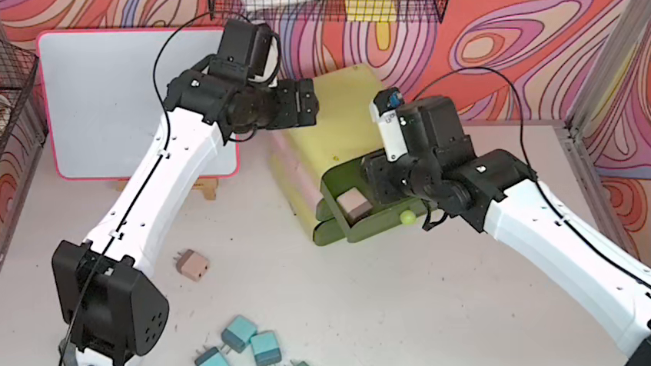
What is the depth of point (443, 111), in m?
0.627
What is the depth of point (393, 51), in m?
1.133
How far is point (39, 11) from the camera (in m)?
1.046
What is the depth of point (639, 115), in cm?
105.0
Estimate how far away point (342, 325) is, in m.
0.936
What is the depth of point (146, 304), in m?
0.550
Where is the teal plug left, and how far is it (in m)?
(210, 362), 0.874 m
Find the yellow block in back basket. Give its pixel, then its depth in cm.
(362, 1), 92.3 cm
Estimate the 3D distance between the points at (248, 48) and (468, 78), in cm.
66.8
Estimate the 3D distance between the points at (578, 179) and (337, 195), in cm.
58.0
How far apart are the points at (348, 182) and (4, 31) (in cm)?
70.8
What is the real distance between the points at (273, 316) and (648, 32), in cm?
85.1
